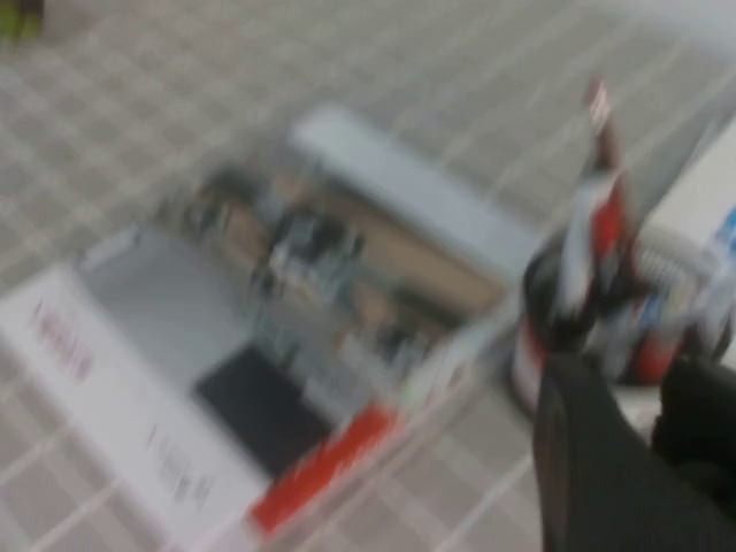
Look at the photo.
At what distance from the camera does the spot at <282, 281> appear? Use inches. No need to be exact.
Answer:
17 in
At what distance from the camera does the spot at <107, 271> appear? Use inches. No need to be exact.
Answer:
18 in
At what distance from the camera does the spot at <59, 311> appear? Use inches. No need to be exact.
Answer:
17 in
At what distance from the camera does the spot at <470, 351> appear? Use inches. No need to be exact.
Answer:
16 in
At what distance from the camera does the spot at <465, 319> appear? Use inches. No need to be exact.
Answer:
16 in
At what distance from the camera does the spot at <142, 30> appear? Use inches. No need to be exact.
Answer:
25 in
